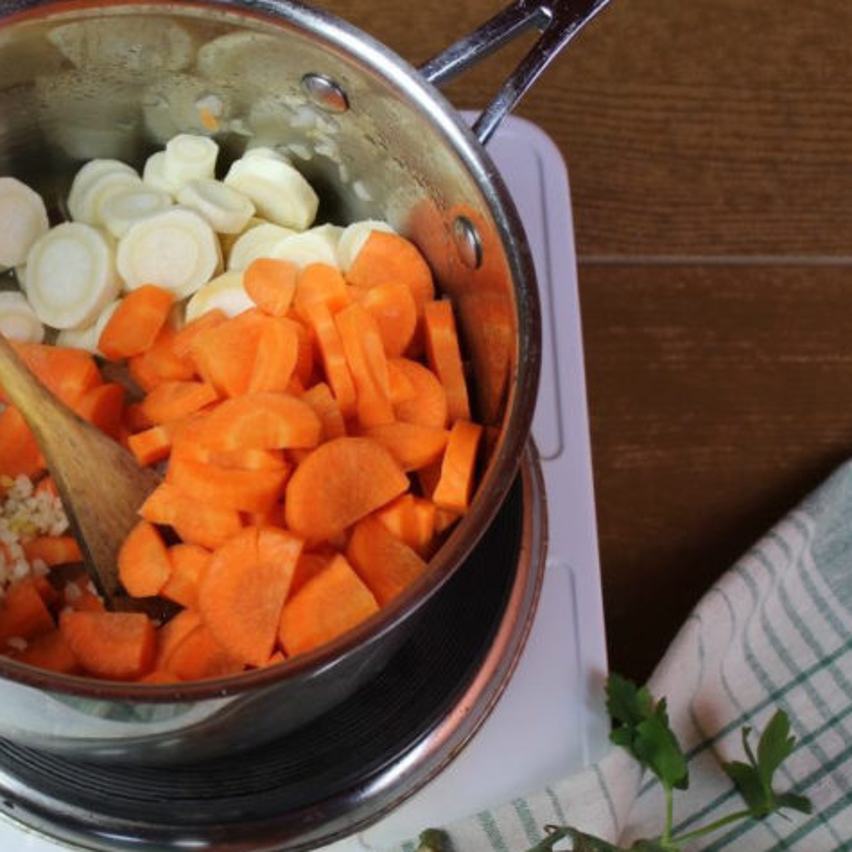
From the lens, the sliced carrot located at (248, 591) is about 64.0 cm away.
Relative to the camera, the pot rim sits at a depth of 64.8 cm.
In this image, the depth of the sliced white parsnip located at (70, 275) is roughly 70.9 cm.
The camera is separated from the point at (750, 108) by 79.9 cm.
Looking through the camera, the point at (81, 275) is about 70.8 cm away.
